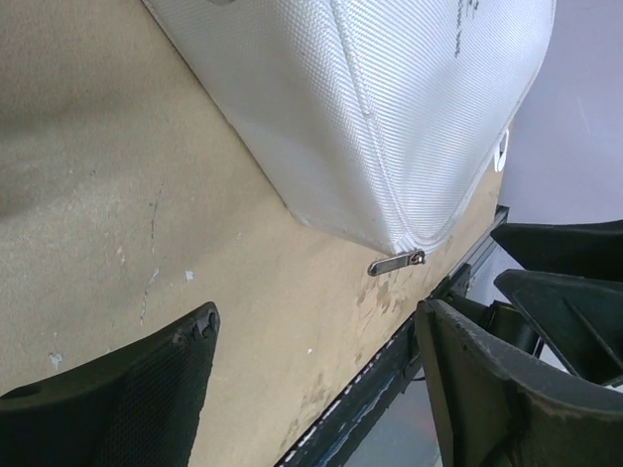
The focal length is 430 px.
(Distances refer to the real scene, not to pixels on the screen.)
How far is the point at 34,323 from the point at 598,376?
0.278 metres

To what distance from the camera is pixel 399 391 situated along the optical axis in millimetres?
581

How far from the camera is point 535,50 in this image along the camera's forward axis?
0.981 ft

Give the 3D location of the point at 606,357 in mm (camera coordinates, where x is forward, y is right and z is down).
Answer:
(216, 161, 68)

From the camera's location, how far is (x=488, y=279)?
840 millimetres

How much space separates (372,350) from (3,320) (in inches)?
14.77

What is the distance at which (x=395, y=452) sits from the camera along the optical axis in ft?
2.159

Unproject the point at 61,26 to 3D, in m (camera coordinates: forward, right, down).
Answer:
(0.159, -0.089, -0.074)

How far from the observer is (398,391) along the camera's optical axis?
57.6cm

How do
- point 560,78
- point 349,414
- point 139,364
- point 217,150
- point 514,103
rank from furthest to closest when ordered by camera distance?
1. point 560,78
2. point 349,414
3. point 514,103
4. point 217,150
5. point 139,364

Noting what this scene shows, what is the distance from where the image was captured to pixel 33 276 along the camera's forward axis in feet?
0.583

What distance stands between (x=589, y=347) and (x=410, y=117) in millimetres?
160

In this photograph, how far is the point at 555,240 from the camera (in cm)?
26.3

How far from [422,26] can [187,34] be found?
0.100 m

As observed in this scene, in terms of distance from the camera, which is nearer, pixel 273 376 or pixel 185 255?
pixel 185 255

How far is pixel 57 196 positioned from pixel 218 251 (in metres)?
0.092

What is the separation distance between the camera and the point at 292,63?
15.6 centimetres

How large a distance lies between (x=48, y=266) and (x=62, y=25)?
3.62 inches

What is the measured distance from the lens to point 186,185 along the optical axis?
0.221 metres

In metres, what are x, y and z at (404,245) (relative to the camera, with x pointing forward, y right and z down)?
(0.244, 0.054, 0.007)

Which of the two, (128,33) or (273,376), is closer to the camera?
(128,33)

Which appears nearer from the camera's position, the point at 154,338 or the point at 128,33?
the point at 154,338

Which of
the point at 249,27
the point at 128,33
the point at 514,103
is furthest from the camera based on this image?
the point at 514,103
